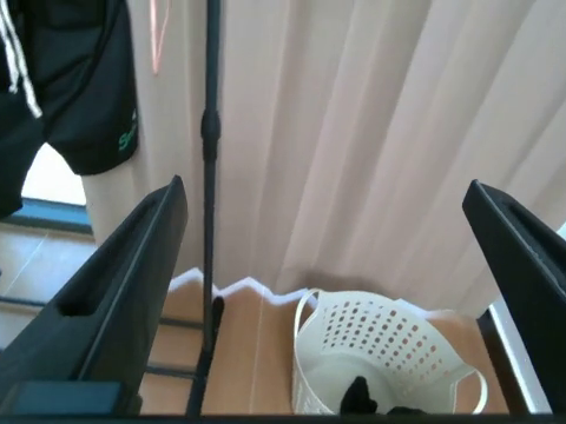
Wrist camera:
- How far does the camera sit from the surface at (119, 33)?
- About 69.2 centimeters
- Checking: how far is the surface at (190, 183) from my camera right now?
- About 103.4 centimeters
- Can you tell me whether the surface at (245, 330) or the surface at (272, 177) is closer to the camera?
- The surface at (272, 177)
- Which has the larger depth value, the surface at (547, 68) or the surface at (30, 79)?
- The surface at (547, 68)
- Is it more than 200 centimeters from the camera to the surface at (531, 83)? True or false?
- False
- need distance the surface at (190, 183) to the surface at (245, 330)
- About 51.7 centimeters
